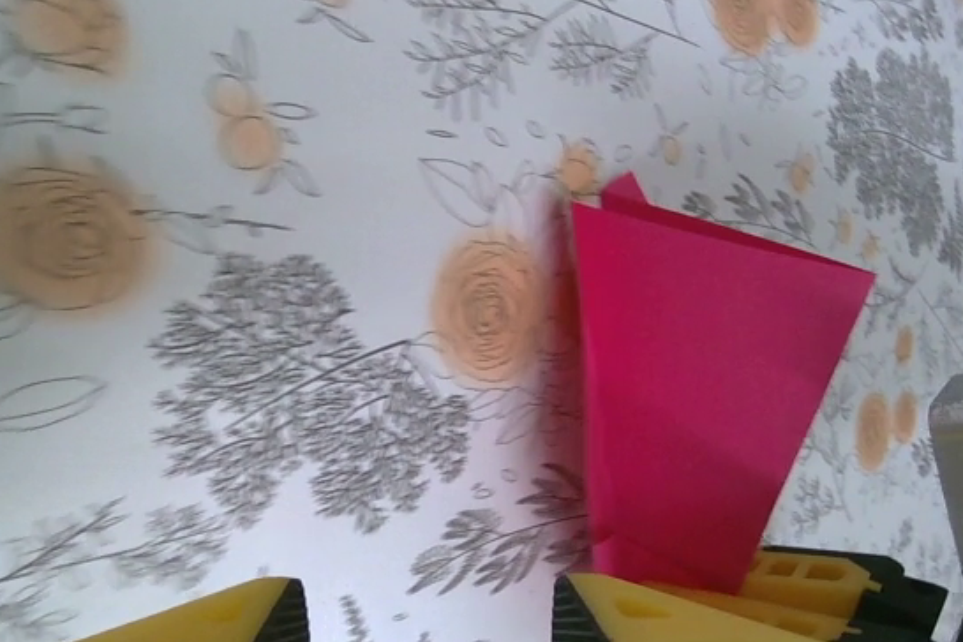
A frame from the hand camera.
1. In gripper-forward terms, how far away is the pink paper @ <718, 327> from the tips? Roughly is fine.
Approx. 0.11 m
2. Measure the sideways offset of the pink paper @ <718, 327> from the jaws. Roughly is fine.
Right by 0.08 m
